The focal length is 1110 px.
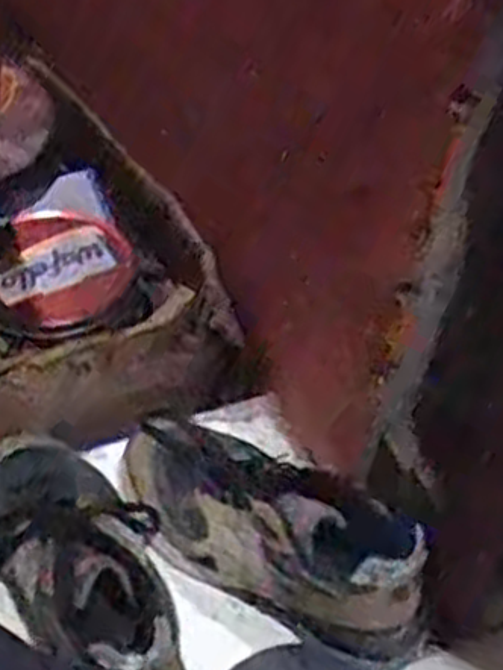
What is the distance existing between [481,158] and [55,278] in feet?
1.509

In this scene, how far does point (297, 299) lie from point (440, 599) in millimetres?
274

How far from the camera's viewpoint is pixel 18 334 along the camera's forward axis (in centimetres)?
94.1

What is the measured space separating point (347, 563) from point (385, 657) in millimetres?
78

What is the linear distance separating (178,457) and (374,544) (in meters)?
0.169

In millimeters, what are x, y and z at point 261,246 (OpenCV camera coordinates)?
(7, -68, 855)

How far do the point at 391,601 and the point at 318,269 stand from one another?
0.241 meters

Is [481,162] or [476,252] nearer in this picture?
[481,162]

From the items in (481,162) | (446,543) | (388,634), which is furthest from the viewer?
(446,543)

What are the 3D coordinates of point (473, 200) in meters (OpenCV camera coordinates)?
(0.122, -0.074, 0.629)

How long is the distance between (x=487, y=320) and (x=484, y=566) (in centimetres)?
25.8

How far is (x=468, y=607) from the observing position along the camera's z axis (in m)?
0.907

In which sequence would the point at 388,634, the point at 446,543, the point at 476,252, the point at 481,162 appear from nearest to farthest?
the point at 481,162, the point at 476,252, the point at 388,634, the point at 446,543

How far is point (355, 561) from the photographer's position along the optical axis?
79.2 centimetres

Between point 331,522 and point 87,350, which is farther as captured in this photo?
point 87,350

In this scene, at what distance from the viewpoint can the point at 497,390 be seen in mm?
801

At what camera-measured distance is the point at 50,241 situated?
3.073ft

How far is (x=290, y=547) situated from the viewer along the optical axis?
81.1cm

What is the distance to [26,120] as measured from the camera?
1.015 m

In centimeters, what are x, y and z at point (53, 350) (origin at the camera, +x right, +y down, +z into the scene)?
(-17.0, 1.4, 94.3)

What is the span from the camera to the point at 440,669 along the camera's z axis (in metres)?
0.823

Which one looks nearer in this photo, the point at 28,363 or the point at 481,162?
the point at 481,162

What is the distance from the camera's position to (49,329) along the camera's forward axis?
3.107 feet
